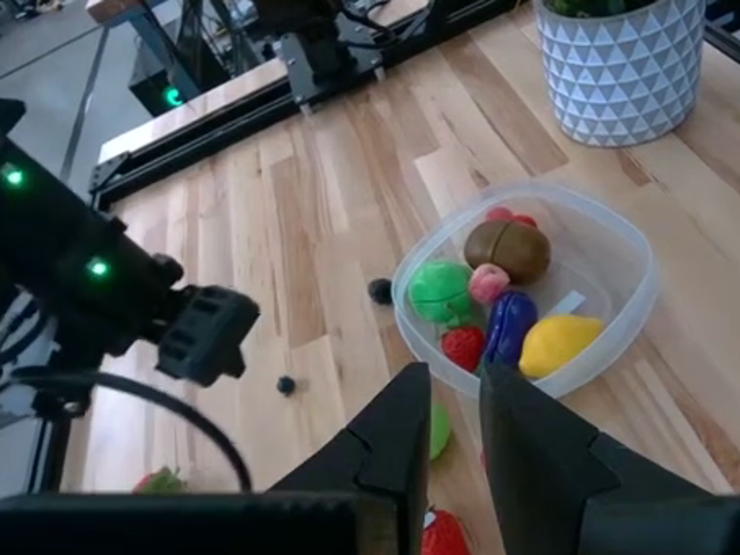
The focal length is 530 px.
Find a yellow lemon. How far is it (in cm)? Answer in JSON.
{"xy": [562, 333], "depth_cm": 33.1}
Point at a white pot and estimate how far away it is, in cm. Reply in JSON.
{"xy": [624, 59], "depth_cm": 40.7}
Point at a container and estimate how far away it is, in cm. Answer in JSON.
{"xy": [601, 263], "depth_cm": 41.5}
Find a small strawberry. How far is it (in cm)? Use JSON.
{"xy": [446, 552], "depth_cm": 31.4}
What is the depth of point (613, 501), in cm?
5.6
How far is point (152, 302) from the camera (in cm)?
29.4
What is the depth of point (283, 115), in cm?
70.3
